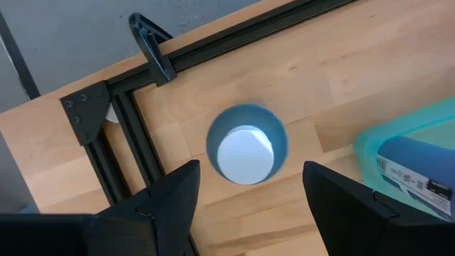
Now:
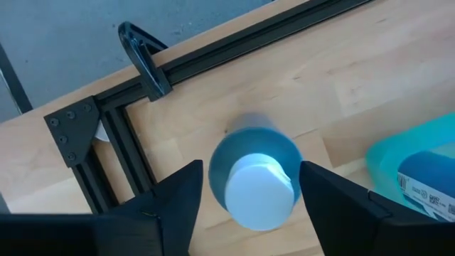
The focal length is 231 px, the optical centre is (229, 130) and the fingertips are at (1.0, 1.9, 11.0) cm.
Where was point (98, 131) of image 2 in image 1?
[108, 113]
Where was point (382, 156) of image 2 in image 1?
[366, 142]
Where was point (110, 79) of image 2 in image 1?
[121, 65]
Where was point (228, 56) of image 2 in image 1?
[230, 46]
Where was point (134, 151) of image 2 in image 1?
[140, 133]
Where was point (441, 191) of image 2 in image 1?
[414, 170]
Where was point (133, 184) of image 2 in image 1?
[140, 164]
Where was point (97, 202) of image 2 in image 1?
[107, 179]
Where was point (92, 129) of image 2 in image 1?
[103, 111]
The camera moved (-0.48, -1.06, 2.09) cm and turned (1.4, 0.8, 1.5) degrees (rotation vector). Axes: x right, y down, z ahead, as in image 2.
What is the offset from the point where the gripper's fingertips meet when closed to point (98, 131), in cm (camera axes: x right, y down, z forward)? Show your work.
Match in image 1: (108, 113)
Lens distortion: small
With the camera's turn undone = (108, 113) rotated by (-1.4, -0.8, -1.5) degrees = (104, 122)
Disparity in y = 122 - 131 = -9 px, too small to triangulate
Depth by eye ~ 24.4 cm
Right of the camera ~ -14.0 cm
Down from the camera ~ 0.1 cm
Offset = (right, down, depth) - fingertips = (-14.0, 0.1, 24.4) - (1.0, 1.9, 11.0) = (-15.0, -1.8, 13.4) cm
Between the fingers? no
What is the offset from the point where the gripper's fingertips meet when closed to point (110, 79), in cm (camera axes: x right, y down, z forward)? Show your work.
Match in image 1: (121, 65)
Lens distortion: small
With the camera's turn undone = (121, 65) rotated by (-1.4, -0.8, -1.5) degrees = (116, 74)
Disparity in x = 116 - 110 = 6 px, too small to triangulate
Depth by eye ~ 25.2 cm
Right of the camera = (x - centre x) * depth / focal length = (110 - 229) * 25.2 / 231 = -13.0 cm
Down from the camera = (y - centre y) * depth / focal length = (79 - 130) * 25.2 / 231 = -5.6 cm
Offset = (right, down, depth) - fingertips = (-13.0, -5.6, 25.2) - (1.0, 1.9, 11.0) = (-14.0, -7.5, 14.2) cm
Between the fingers? no
